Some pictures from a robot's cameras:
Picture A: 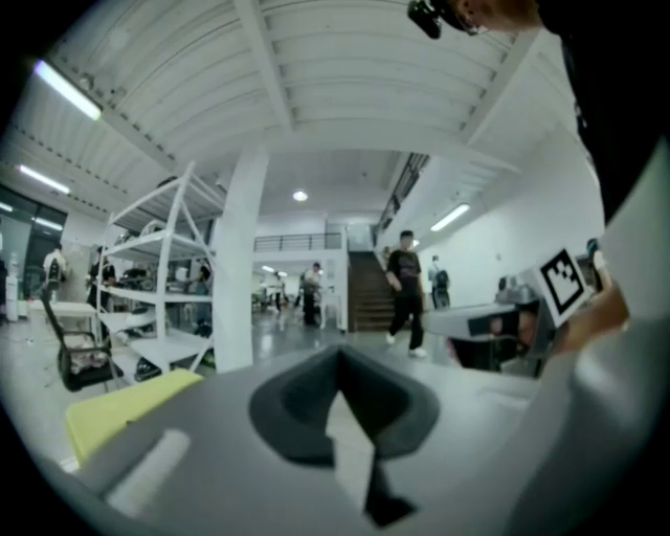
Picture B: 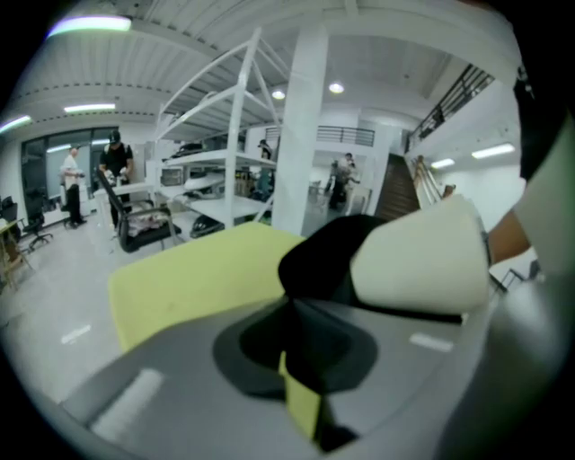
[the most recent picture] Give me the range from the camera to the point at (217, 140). 523 cm.
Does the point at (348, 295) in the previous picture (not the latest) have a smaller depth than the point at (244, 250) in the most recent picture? Nope.
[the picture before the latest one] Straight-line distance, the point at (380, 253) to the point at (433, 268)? 236 cm.
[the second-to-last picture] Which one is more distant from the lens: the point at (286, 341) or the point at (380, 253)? The point at (380, 253).
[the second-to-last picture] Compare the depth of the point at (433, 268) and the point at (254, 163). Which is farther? The point at (433, 268).
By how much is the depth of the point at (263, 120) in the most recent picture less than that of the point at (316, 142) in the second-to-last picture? 29 cm.
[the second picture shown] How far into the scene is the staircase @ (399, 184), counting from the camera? 323 cm.
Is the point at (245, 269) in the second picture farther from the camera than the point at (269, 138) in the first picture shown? Nope.
